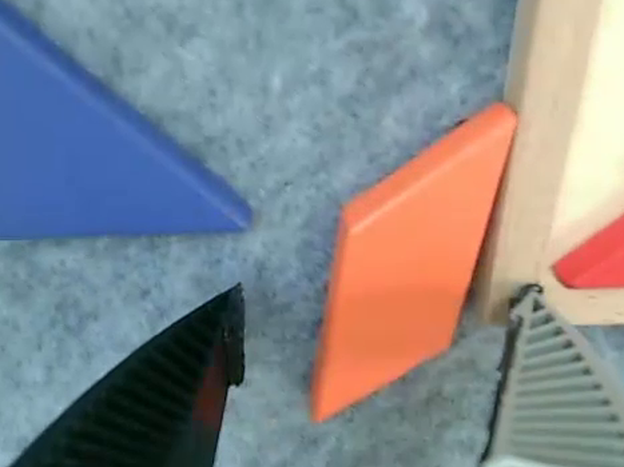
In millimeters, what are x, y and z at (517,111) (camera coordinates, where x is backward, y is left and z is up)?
(-103, -34, 20)

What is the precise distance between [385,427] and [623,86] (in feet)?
0.294

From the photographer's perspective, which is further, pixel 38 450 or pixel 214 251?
pixel 214 251

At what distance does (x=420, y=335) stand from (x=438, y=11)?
0.061 metres

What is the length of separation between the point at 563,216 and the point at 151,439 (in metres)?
0.084

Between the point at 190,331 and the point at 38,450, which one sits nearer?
the point at 38,450

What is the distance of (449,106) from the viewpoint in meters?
0.108

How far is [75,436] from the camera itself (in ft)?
0.277

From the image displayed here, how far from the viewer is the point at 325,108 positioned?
0.351 ft

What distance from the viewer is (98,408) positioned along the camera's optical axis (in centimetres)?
8.9

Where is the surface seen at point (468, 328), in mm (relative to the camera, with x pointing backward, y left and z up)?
(-134, -34, -21)

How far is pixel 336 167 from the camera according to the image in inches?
4.43

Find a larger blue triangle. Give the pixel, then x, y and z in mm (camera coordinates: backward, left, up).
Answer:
(52, 124), at (-93, 41, 17)

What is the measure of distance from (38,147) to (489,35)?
0.077 meters

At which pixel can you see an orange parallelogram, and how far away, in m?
(412, 259), 0.112 m

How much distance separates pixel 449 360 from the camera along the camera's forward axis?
13.8 centimetres

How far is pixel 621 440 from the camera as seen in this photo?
0.084 metres

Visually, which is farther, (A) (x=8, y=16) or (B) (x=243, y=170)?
(B) (x=243, y=170)

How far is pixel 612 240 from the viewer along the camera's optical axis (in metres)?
0.118
